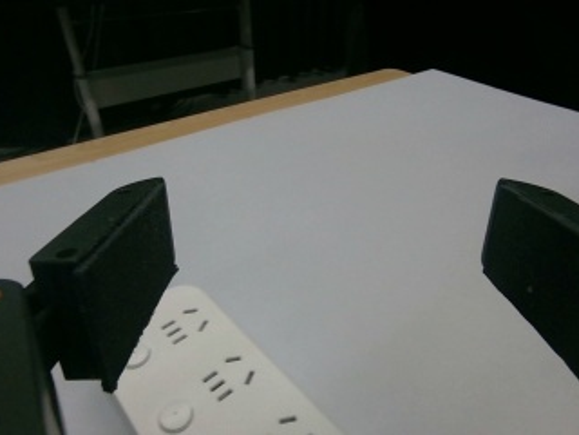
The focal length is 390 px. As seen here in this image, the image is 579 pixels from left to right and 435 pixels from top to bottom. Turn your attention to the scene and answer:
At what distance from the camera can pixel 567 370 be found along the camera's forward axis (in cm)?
23.0

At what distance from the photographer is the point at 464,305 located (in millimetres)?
272

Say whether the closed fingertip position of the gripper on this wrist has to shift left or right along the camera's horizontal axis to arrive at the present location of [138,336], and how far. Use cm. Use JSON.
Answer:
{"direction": "left", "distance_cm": 4.5}

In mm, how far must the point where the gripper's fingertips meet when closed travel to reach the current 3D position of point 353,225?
241

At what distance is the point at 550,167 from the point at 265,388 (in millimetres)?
416

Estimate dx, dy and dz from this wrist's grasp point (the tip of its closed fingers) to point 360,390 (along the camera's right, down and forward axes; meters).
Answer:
(0.028, 0.096, 0.111)

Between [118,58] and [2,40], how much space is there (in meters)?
0.451

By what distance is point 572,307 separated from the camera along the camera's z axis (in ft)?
0.241

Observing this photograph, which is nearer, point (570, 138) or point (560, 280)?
point (560, 280)

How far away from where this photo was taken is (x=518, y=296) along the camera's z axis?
0.290 ft

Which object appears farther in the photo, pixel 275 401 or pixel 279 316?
pixel 279 316

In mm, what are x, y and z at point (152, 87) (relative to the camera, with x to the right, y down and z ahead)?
(-596, -566, 1729)

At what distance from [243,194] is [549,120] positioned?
0.460 meters

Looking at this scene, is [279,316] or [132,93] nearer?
[279,316]

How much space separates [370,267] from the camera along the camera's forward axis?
0.305 m

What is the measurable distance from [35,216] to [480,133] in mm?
516

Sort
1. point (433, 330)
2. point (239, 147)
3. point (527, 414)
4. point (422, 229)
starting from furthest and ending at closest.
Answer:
point (239, 147) > point (422, 229) > point (433, 330) > point (527, 414)

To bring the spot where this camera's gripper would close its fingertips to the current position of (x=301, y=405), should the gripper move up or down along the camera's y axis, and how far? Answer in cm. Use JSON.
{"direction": "down", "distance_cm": 8.6}

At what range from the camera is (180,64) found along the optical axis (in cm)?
175.4

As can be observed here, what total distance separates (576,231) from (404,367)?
0.601 ft

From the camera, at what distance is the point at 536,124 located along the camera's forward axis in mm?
535

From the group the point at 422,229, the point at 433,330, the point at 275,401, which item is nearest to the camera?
the point at 275,401

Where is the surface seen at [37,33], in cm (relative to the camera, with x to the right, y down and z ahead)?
(-100.8, -73.4, 158.7)

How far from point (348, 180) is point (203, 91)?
1.842 m

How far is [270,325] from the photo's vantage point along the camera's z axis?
0.854 feet

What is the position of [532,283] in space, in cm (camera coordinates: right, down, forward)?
(5.3, 1.4, 8.4)

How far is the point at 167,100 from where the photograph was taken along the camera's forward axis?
2.054 m
